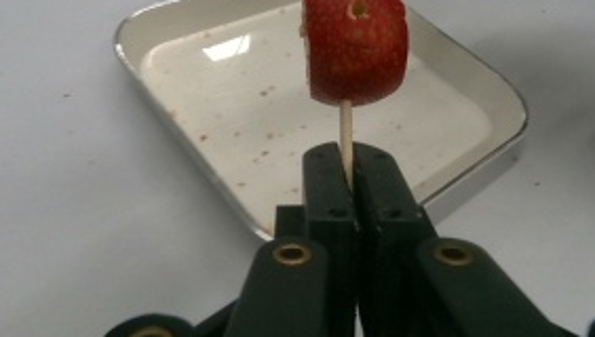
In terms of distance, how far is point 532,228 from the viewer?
0.191 metres

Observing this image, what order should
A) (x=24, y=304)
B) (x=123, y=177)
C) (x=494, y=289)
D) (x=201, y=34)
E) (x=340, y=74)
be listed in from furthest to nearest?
1. (x=201, y=34)
2. (x=123, y=177)
3. (x=24, y=304)
4. (x=340, y=74)
5. (x=494, y=289)

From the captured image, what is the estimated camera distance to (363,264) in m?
0.082

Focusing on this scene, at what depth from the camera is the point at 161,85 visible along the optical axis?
205 mm

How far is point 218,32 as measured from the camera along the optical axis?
9.23 inches

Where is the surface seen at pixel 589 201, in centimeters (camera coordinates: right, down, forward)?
(13.2, 1.5, 20.6)

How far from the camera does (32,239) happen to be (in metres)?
0.154

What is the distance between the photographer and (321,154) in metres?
0.101

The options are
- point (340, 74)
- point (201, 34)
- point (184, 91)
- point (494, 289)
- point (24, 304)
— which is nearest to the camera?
point (494, 289)

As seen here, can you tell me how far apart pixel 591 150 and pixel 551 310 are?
101mm

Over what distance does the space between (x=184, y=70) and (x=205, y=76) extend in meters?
0.011

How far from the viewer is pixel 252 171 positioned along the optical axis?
182 millimetres

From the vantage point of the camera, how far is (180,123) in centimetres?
19.2

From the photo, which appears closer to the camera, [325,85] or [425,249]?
[425,249]

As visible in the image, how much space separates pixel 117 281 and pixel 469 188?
14.5 cm

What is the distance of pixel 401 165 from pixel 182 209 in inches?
3.67

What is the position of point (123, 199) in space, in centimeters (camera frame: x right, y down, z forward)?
(-6.4, 1.1, 16.9)

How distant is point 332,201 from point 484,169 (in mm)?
147

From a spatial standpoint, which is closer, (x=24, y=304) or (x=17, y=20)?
(x=24, y=304)

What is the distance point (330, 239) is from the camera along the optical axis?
7.8cm

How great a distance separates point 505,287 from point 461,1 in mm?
285

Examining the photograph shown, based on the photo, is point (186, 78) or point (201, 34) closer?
point (186, 78)

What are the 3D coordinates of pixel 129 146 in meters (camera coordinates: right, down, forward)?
(-0.068, -0.009, 0.184)
